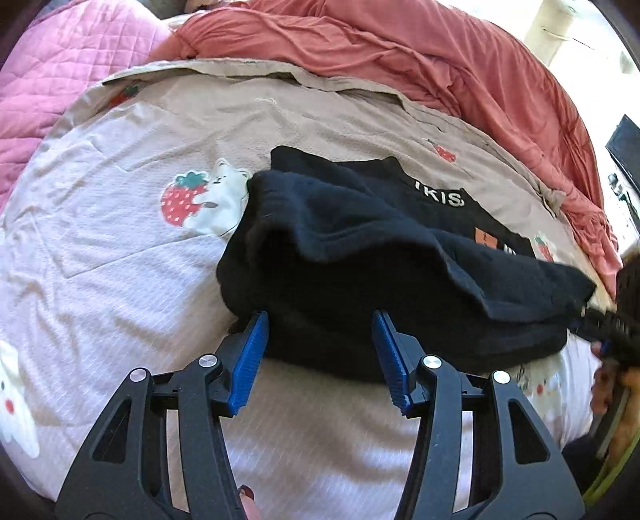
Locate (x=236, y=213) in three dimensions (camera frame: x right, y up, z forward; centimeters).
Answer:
(-7.1, 3.6, 19.9)

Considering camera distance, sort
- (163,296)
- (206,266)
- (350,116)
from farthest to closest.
(350,116) → (206,266) → (163,296)

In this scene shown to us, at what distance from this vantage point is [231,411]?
0.202 feet

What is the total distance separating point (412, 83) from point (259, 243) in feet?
1.966

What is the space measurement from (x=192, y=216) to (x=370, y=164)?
7.70 inches

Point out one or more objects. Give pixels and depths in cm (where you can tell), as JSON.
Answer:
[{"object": "pink quilted cushion", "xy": [60, 80]}, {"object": "black garment", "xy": [360, 260]}, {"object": "bedcover", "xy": [120, 260], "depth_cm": 14.4}, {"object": "coral blanket", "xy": [440, 52]}]

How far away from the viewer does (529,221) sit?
0.370 metres

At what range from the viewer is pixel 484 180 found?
0.381 meters

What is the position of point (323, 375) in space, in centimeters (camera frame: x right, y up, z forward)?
(0.2, -7.3, 13.8)

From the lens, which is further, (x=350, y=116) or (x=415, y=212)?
(x=350, y=116)

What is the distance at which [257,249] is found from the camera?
0.380 ft

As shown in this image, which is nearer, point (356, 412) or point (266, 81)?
point (356, 412)

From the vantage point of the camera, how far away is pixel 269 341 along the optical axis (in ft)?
0.417

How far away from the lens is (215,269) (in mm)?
166

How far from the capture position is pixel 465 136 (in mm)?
456

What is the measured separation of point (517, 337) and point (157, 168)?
38.0 centimetres

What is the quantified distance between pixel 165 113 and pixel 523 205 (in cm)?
69.0

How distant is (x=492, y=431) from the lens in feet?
0.149
